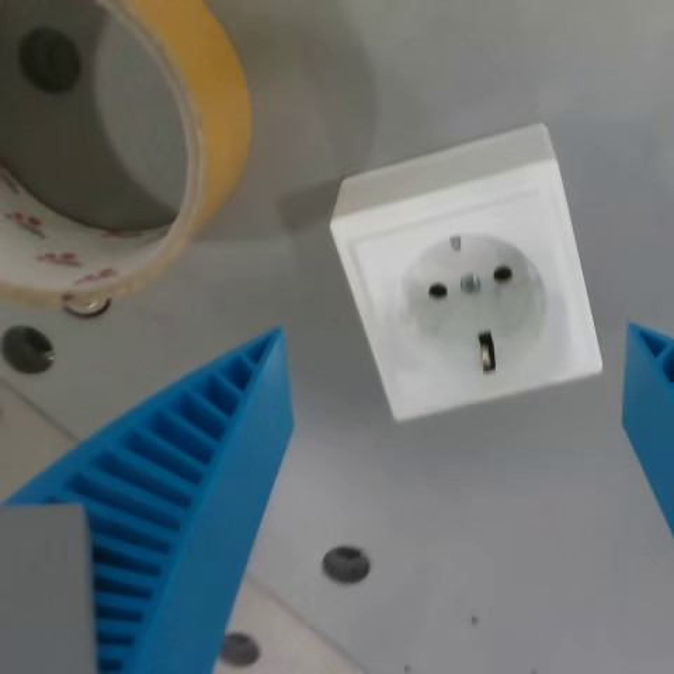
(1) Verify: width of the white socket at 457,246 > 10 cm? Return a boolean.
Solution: False
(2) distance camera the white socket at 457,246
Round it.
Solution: It's about 23 cm away.
